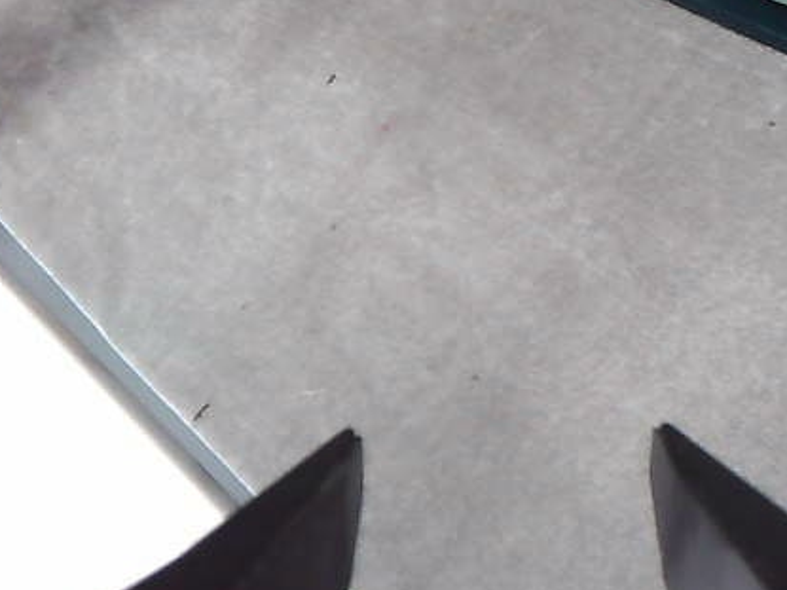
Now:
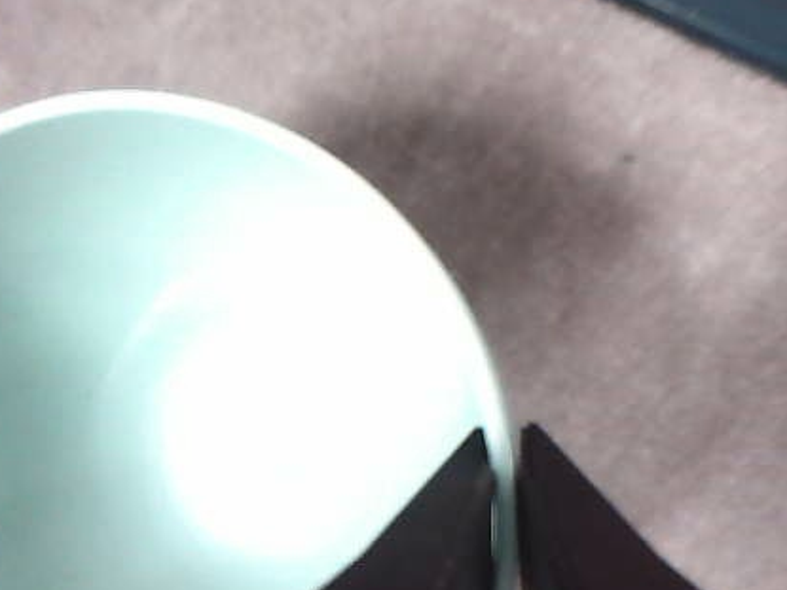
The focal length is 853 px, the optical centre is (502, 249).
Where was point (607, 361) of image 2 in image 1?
[748, 226]
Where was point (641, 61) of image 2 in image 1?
[782, 76]
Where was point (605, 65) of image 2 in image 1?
[761, 77]
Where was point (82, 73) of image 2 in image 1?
[465, 76]
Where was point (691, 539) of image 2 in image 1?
out of view
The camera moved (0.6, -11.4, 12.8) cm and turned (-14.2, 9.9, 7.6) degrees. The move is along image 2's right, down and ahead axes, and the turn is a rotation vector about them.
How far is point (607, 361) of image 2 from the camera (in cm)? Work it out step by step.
In image 1: (748, 226)
Lens distortion: small
Without the rotation = (748, 226) rotated by (14.2, -9.9, -7.6) degrees = (582, -10)
Parallax in y = -10 - 361 = -371 px
Pixels from centre = -10 - 249 = -259 px
Depth = (focal length × move down - pixels from centre × move ahead) / parallax = (853 × (-11.4) - (-259) × 12.8) / (-371) = (-9724.2 - (-3315.2)) / (-371) = -6409 / (-371) = 17.3 cm
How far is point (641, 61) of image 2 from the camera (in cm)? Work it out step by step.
In image 1: (782, 76)
Lens distortion: small
Without the rotation = (782, 76) rotated by (14.2, -9.9, -7.6) degrees = (603, -177)
Parallax in y = -177 - 61 = -238 px
Pixels from centre = -177 - 249 = -426 px
Depth = (focal length × move down - pixels from centre × move ahead) / parallax = (853 × (-11.4) - (-426) × 12.8) / (-238) = (-9724.2 - (-5452.8)) / (-238) = -4271.4 / (-238) = 17.9 cm
